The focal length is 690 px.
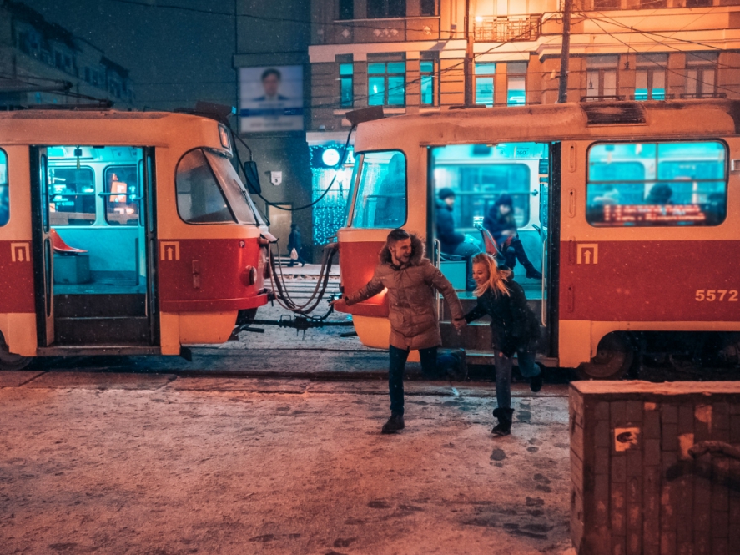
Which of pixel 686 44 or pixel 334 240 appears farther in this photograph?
pixel 686 44

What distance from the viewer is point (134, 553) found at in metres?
3.88

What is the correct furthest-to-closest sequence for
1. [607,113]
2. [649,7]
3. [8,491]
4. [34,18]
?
[34,18] → [649,7] → [607,113] → [8,491]

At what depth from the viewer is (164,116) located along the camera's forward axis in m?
8.28

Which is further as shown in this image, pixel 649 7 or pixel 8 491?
pixel 649 7

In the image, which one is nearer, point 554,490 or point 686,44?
point 554,490

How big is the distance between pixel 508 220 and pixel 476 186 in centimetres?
69

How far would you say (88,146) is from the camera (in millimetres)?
8182

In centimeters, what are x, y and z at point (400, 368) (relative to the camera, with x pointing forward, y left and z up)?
(621, -27, -81)

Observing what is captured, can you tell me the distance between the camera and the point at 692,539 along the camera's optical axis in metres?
3.59

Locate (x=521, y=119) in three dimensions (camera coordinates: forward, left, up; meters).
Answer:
(7.68, -1.66, 1.73)

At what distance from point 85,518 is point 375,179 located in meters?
5.10

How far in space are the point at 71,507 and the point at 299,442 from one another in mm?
1947

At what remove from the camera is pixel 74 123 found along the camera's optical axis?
8127 mm

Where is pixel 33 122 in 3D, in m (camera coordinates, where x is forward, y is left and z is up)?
(8.06, 4.01, 1.85)

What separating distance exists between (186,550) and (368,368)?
5.00m

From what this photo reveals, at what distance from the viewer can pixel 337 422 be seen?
6.47 metres

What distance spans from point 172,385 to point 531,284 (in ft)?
17.4

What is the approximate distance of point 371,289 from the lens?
6.45m

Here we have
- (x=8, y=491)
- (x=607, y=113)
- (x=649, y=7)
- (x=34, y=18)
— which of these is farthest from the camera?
(x=34, y=18)

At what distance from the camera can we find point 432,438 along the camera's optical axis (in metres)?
6.03

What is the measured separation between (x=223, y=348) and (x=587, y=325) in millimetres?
5372

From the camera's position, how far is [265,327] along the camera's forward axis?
41.5 ft
